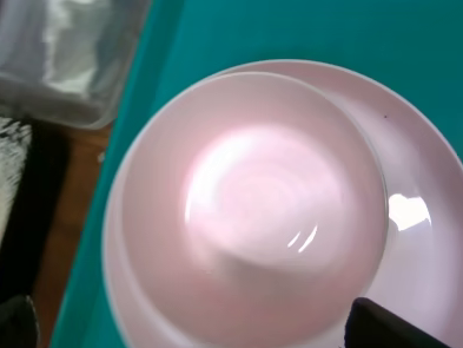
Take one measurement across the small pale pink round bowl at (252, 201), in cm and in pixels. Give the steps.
True size ~ 12.4 cm
Edge pixels: (120, 222), (385, 200)
Size in the image = sqrt((385 - 120)**2 + (222 - 200)**2) = 266 px
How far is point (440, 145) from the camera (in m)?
0.160
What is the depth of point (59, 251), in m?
0.275
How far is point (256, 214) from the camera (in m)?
0.207
